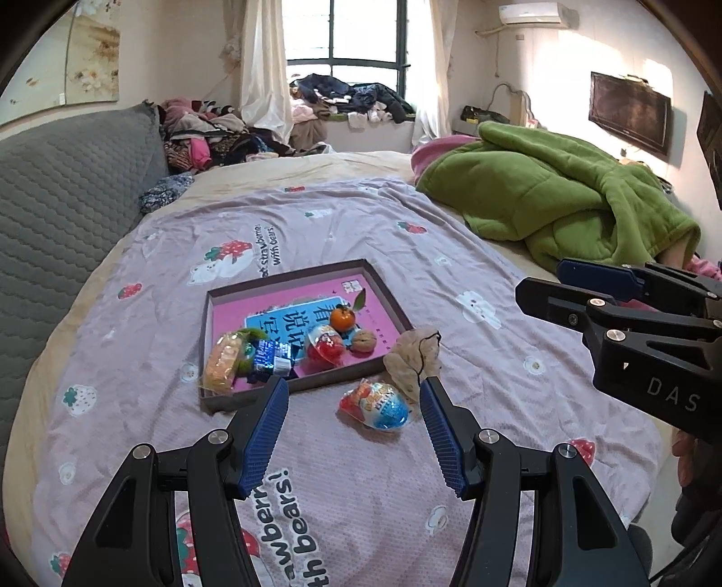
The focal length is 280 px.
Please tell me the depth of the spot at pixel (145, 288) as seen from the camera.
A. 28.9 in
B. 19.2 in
B. 19.2 in

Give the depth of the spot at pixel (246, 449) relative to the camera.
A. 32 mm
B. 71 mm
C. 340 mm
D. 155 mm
B. 71 mm

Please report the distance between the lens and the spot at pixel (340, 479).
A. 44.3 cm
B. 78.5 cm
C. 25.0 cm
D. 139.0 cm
C. 25.0 cm

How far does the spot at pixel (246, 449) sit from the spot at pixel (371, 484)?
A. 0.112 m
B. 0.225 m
B. 0.225 m

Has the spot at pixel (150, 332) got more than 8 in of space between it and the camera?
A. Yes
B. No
A. Yes

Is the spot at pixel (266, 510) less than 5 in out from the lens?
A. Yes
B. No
B. No

